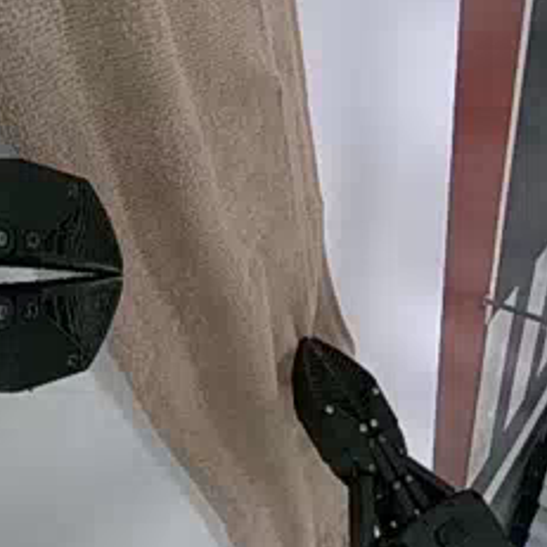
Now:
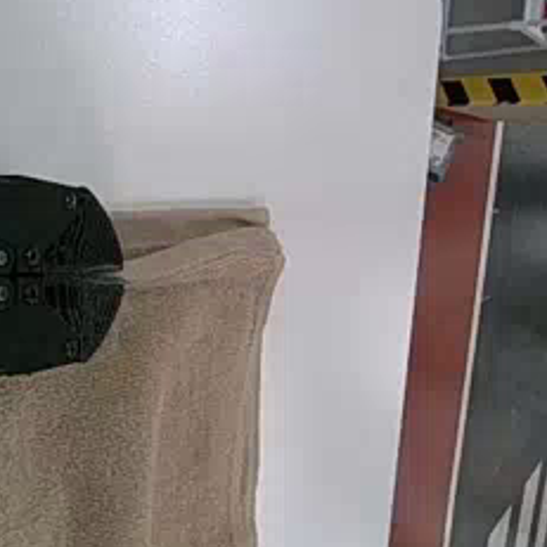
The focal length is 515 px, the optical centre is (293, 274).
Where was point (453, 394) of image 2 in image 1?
[501, 114]
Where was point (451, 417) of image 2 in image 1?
[498, 141]
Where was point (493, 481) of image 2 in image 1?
[541, 209]
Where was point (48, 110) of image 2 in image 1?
out of view
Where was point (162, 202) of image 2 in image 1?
out of view
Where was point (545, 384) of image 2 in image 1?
out of view
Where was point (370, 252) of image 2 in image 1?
out of view
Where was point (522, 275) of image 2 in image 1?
out of view
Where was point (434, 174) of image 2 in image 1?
out of view
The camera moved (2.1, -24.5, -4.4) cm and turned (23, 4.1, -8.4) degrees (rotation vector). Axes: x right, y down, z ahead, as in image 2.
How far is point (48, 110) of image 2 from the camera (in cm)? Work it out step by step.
Match in image 1: out of view, so can't triangulate
Depth by eye ≈ 19.5 cm
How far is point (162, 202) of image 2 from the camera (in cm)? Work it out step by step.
Match in image 1: out of view, so can't triangulate
Depth by eye ≈ 24.3 cm
